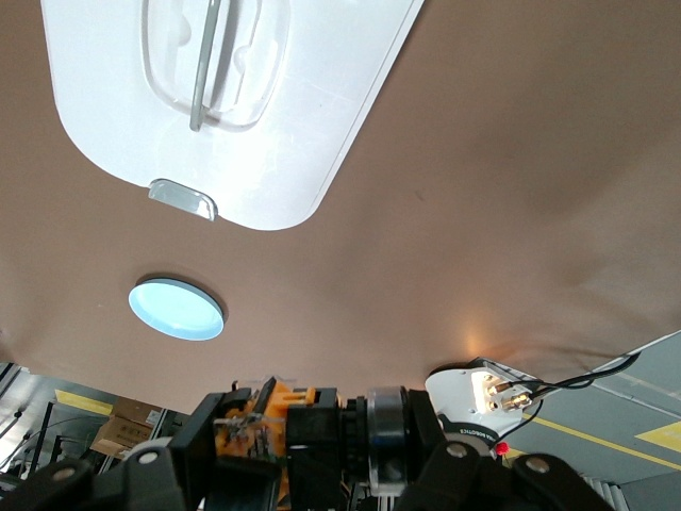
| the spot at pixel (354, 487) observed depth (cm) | 14.1 |
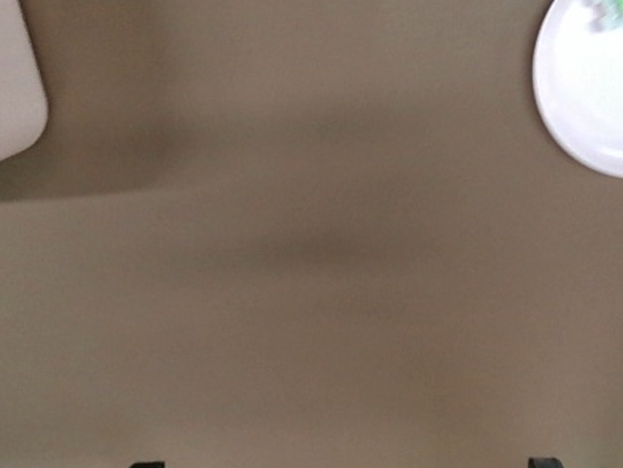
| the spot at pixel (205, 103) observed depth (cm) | 55.4 |
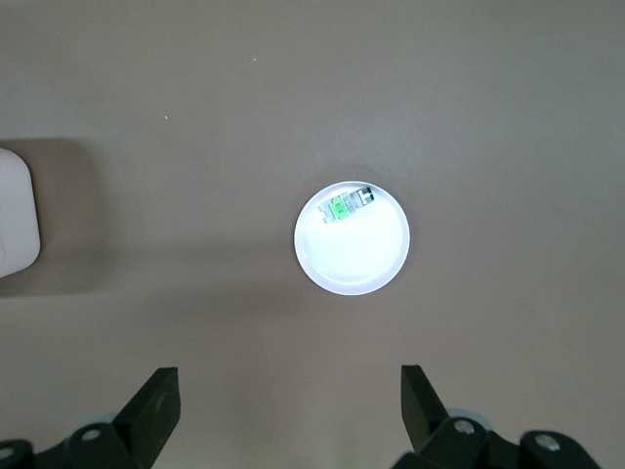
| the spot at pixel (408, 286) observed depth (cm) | 63.2 |
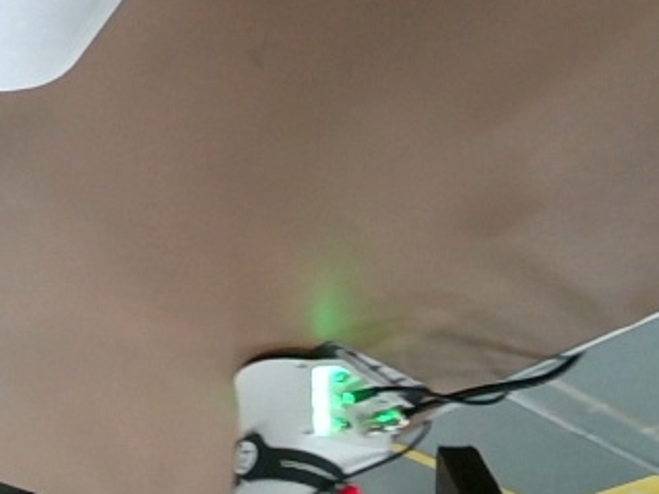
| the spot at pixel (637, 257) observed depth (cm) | 80.5 |
